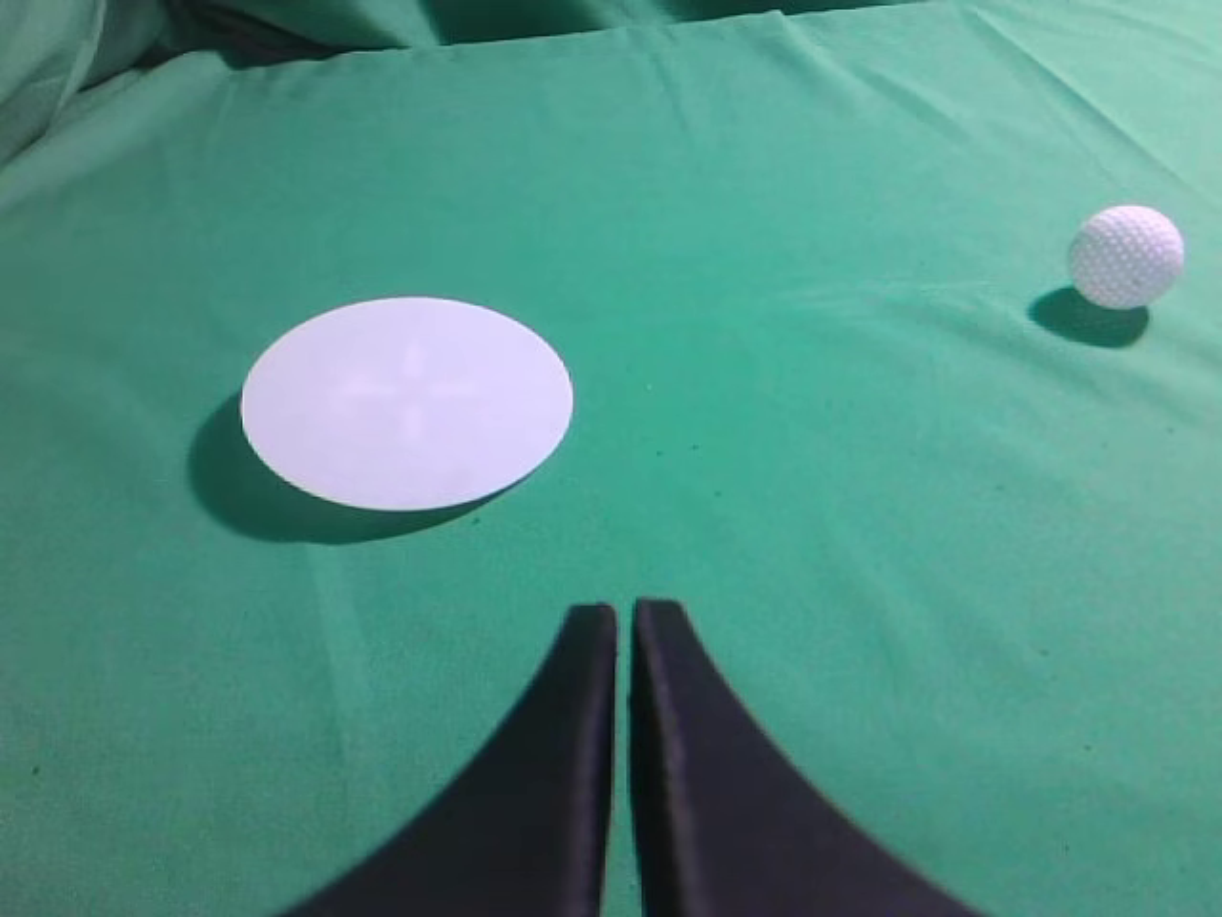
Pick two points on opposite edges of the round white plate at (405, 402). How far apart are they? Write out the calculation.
Real span ≈ 11.9 cm
Edge pixels: (241, 404), (573, 404)
Span in the image = 573 − 241 = 332 px
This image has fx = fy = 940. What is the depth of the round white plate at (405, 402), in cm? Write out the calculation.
Depth = focal length × real span ÷ span in the image = 940 × 11.9 ÷ 332 = 33.7 cm
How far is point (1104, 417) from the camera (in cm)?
33.2
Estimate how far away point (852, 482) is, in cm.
31.4
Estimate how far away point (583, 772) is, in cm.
7.9
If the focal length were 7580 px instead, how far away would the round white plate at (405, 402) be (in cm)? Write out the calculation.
Depth = focal length × real span ÷ span in the image = 7580 × 11.9 ÷ 332 = 271.7 cm
